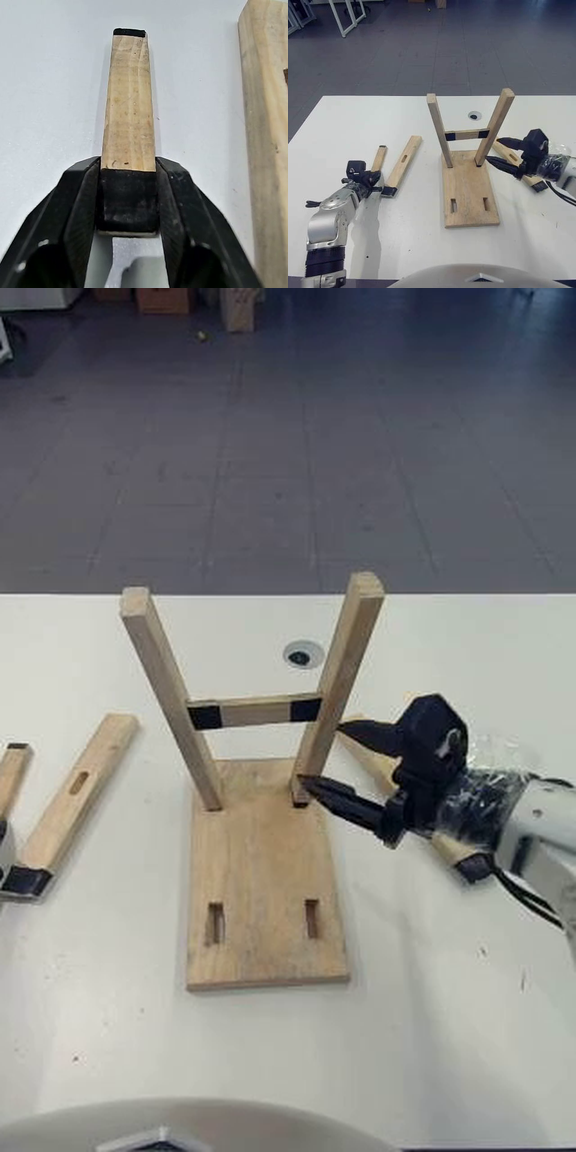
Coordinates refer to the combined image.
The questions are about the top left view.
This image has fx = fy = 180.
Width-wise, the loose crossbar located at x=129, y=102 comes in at 2.8cm.
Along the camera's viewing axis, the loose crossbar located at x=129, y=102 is 11.2cm out.
